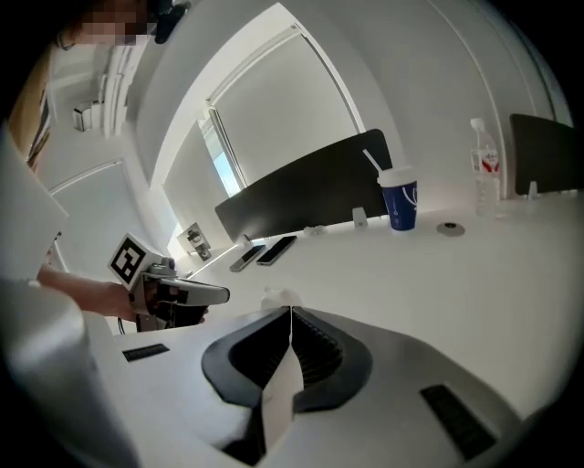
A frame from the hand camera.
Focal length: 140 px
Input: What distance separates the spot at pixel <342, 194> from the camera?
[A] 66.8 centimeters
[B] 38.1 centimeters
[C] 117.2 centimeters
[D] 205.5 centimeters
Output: [B]
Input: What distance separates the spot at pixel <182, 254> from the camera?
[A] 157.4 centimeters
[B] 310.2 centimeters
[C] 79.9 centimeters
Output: [A]
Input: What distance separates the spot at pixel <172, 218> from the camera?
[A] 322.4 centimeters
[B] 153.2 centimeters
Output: [B]
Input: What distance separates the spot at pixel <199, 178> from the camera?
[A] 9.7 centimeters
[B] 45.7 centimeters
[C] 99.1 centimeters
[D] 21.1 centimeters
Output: [C]
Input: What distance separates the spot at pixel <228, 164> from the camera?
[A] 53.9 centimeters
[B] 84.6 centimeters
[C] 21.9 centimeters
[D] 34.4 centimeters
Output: [B]
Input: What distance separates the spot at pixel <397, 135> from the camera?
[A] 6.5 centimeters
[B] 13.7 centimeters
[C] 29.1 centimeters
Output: [C]
